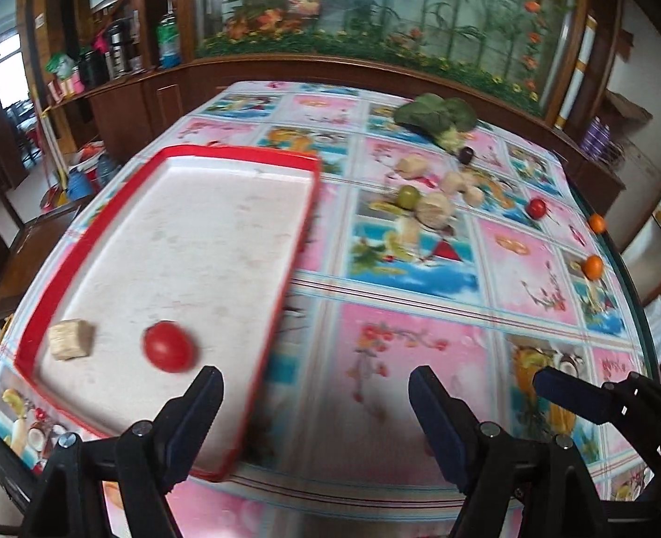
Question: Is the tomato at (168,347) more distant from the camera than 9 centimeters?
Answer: Yes

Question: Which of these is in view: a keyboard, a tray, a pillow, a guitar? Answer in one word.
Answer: Tray

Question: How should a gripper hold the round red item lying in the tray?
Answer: Gently, without squeezing hard

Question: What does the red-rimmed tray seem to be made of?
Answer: Painted metal or plastic

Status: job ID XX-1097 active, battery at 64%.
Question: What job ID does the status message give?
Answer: XX-1097

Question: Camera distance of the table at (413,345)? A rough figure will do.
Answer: Around 19 centimeters

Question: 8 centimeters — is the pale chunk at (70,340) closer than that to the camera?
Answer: No

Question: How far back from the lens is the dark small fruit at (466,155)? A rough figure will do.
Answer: Around 38 centimeters

